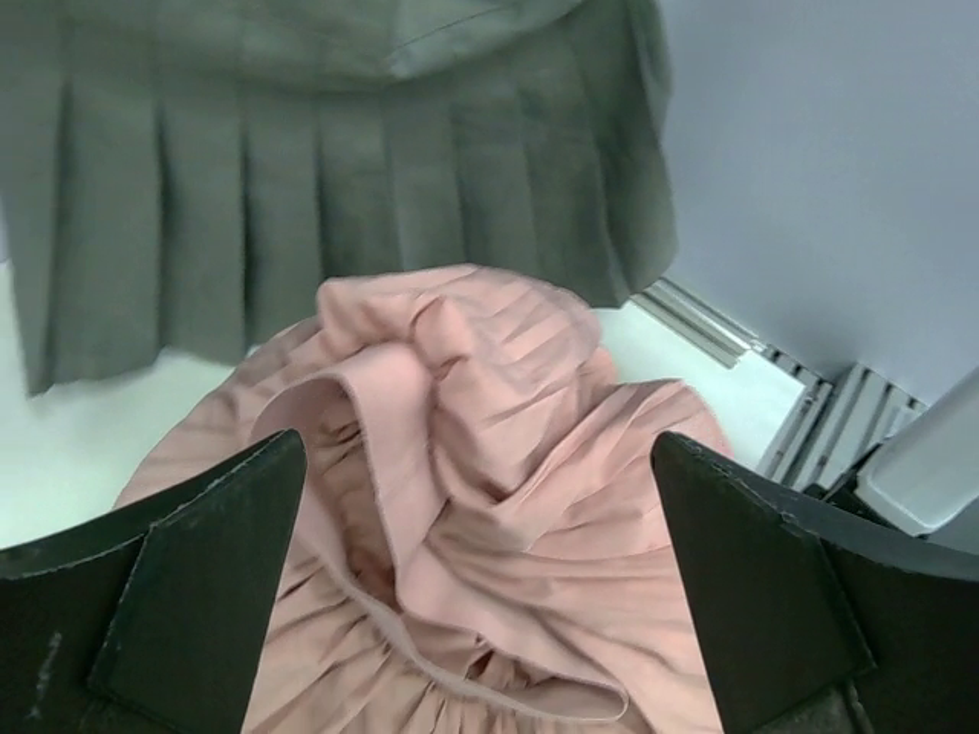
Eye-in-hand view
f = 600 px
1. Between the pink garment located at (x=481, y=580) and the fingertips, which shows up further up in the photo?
the fingertips
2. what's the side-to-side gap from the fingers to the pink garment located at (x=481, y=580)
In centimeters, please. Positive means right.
-0.3
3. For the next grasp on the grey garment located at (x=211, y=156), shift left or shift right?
left
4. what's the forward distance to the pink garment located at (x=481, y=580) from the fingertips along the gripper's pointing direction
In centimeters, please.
2.8
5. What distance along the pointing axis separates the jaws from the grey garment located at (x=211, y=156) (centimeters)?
27.6
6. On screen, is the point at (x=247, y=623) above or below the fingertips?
below
